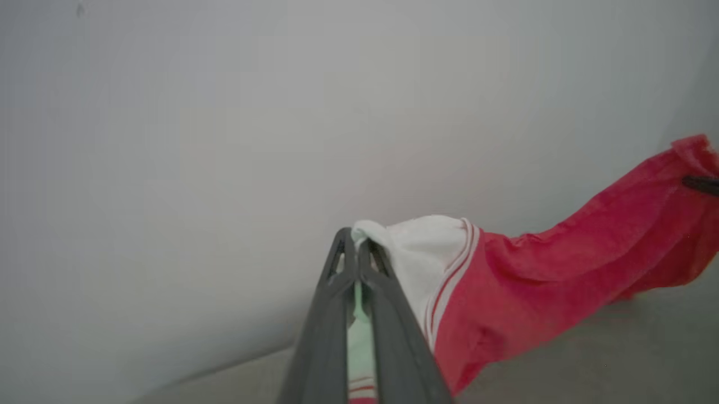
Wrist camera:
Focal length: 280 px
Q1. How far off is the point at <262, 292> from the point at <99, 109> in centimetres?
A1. 30.3

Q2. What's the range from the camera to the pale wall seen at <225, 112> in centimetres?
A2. 29.6

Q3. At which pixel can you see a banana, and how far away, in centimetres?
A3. not in frame

